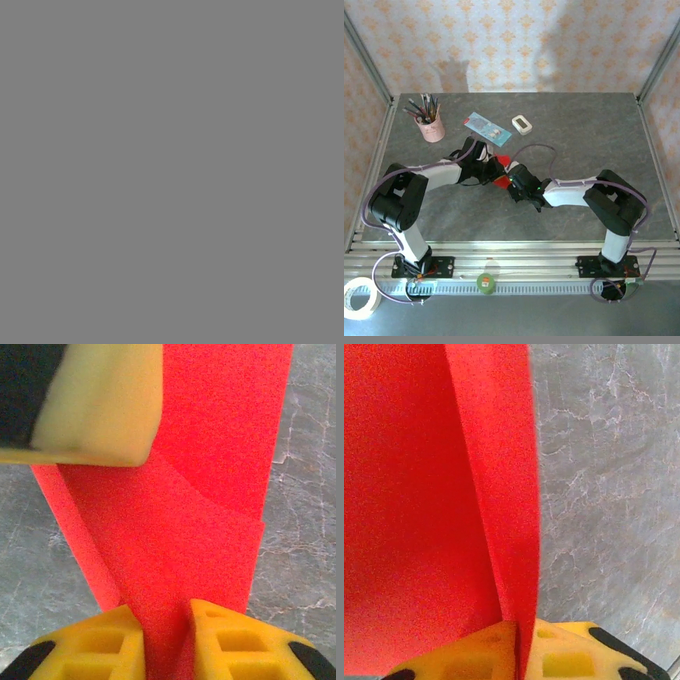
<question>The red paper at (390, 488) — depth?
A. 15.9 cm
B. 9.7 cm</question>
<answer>B.</answer>
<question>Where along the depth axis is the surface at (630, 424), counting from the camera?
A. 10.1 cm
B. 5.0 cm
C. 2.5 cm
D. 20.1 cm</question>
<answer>D.</answer>
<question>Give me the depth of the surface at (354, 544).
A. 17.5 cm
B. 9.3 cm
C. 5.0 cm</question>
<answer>B.</answer>
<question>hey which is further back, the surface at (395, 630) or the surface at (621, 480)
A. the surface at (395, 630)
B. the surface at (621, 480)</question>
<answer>B.</answer>
